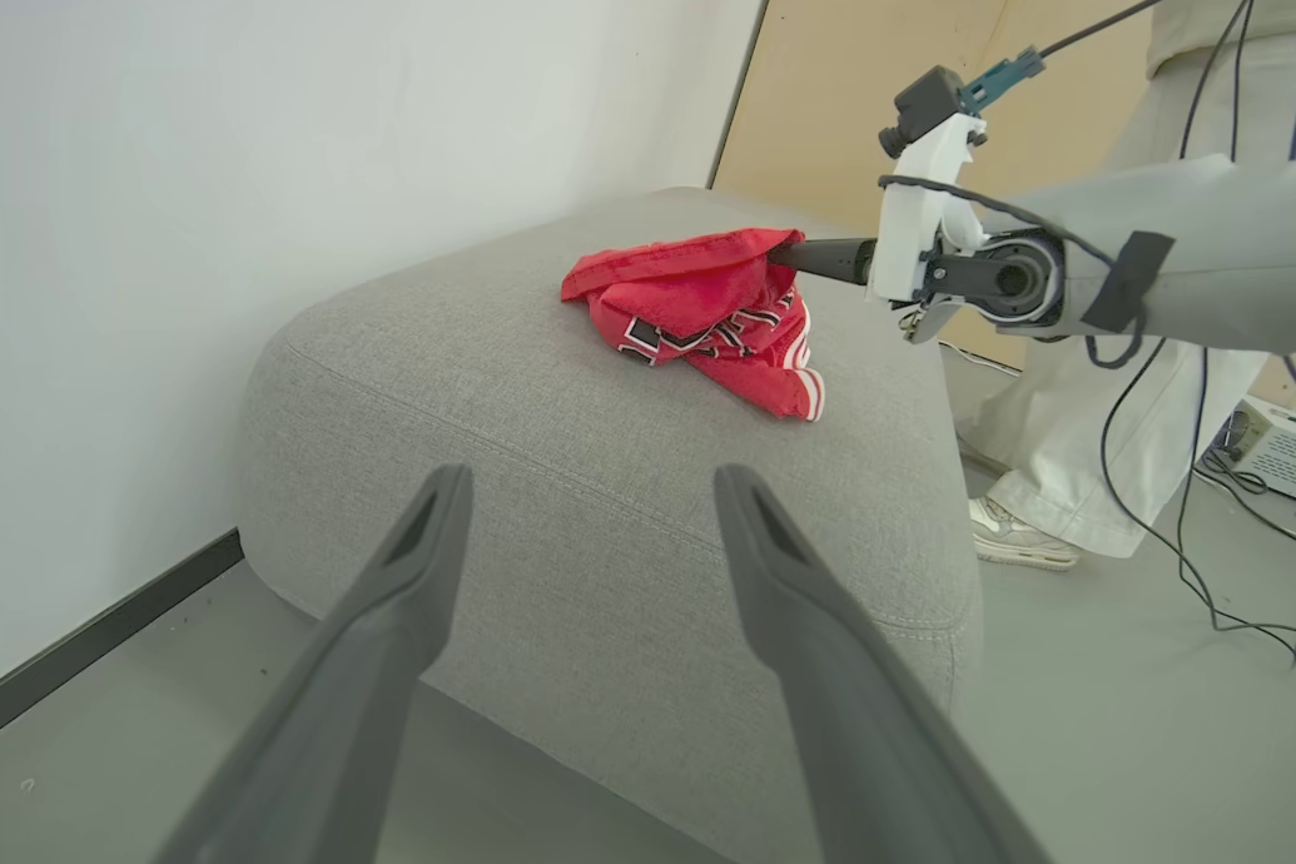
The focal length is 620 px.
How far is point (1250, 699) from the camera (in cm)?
83.3
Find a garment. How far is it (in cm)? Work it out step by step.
Pixel: (691, 298)
Endpoints: (615, 348), (810, 320)
Apparent span = sqrt((810 - 615)^2 + (348 - 320)^2) = 197 px
Real span ≈ 14.3 cm
Depth = focal length * real span / apparent span = 620 * 14.3 / 197 = 45.0 cm
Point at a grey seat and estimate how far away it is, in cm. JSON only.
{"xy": [441, 367], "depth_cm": 42.2}
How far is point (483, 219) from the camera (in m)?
0.82
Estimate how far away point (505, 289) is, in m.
0.52
